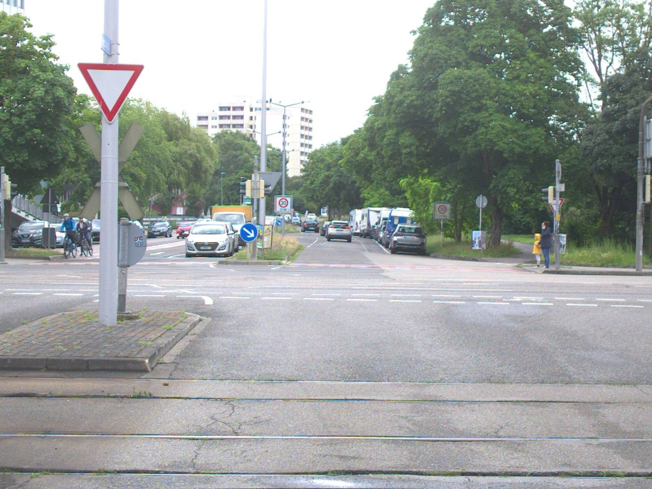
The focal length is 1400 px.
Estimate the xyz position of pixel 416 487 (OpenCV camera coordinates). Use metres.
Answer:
(0.52, 1.38, 7.99)

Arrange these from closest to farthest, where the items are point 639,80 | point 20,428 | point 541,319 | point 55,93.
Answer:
1. point 20,428
2. point 541,319
3. point 55,93
4. point 639,80

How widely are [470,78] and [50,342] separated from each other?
51.4m

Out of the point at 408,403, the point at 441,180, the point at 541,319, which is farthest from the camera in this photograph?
the point at 441,180

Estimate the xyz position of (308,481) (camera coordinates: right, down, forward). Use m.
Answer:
(-0.10, 1.38, 8.15)

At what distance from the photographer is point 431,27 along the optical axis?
71.3 metres

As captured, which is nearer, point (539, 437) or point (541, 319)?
point (539, 437)

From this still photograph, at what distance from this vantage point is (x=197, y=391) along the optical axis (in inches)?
487

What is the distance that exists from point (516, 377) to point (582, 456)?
4429mm

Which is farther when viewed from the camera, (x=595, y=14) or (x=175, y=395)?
(x=595, y=14)

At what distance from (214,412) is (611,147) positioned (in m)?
52.2

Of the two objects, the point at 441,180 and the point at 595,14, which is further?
the point at 441,180

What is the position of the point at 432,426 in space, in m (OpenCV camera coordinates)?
(0.80, 1.36, 10.50)

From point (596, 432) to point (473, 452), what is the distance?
1419mm

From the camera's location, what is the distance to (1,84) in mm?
50961

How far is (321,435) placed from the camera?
9957mm

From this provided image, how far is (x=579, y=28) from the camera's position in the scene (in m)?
66.4

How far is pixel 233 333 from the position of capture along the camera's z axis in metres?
17.2

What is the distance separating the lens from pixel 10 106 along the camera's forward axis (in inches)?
1982

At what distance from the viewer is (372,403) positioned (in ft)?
38.8

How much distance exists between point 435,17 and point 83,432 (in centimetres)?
6092

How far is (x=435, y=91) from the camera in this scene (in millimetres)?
67093

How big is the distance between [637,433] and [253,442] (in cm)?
291
